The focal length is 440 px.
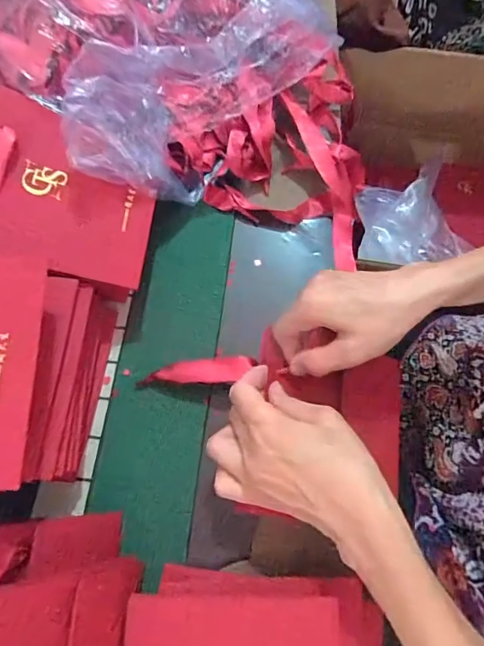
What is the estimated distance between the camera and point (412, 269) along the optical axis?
33.1 centimetres

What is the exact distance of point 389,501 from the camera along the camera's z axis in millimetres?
275

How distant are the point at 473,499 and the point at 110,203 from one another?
417 mm

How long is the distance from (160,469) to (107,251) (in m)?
0.184

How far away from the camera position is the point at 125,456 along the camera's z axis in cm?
38.8

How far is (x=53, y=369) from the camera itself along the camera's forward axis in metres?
0.343

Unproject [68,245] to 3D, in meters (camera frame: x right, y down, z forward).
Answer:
(-0.135, -0.063, 0.350)

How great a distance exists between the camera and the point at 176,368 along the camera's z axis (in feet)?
1.258

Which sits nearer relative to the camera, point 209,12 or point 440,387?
point 209,12

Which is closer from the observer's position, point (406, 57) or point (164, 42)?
point (164, 42)

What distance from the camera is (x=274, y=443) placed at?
289 millimetres

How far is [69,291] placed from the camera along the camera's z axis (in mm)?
351

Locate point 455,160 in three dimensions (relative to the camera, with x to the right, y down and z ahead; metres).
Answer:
(0.413, -0.315, 0.790)

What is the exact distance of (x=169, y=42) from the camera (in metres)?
0.344

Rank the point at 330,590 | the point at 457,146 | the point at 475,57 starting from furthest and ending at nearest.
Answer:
the point at 457,146, the point at 475,57, the point at 330,590

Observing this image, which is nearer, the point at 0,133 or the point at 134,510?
the point at 0,133

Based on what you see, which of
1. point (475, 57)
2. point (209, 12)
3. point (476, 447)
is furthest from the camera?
point (475, 57)

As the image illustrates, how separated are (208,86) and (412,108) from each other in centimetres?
49.8

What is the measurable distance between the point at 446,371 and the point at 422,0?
23.81 inches

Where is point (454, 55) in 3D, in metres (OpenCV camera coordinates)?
(0.320, -0.403, 0.594)

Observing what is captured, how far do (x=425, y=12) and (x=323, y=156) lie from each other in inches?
18.71

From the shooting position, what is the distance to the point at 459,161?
0.791m

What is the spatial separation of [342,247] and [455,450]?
235mm
